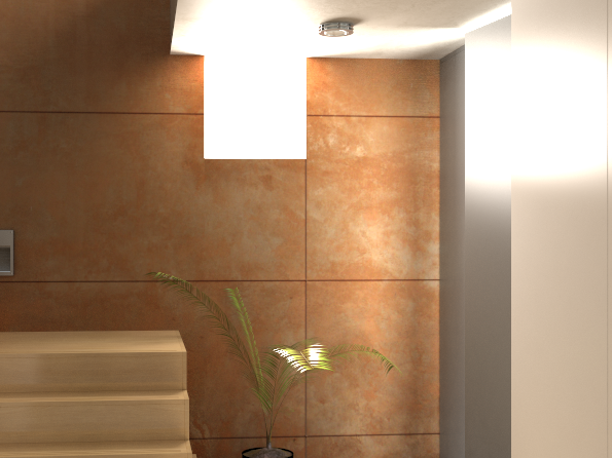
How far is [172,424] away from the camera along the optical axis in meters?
3.99

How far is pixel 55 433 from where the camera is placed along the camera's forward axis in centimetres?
390

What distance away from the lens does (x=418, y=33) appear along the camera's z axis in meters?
4.81

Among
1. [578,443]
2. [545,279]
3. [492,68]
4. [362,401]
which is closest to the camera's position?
[578,443]

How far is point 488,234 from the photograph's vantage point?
4486mm

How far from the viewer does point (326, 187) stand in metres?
5.40

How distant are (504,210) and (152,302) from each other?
2.07 meters

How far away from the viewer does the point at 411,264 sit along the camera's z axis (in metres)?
5.48

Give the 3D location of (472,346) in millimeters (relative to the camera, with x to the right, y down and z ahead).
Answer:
(824, 586, 4613)

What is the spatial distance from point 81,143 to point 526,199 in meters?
2.60

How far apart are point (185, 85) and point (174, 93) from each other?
3.2 inches

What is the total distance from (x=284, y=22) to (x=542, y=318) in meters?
1.93

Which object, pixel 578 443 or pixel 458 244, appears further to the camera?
pixel 458 244

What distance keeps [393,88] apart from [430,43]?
0.47m

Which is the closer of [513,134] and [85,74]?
[513,134]

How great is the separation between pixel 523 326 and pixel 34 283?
2.76m

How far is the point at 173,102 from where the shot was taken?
5.25m

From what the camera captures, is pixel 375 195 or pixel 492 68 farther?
pixel 375 195

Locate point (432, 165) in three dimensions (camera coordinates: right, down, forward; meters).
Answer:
(0.75, -0.38, 5.51)

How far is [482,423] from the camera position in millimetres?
4521

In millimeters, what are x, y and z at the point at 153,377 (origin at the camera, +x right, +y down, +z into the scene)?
(-713, 696, 4224)

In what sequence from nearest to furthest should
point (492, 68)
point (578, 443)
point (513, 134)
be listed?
point (578, 443) → point (513, 134) → point (492, 68)

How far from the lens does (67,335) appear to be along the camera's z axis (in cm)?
492
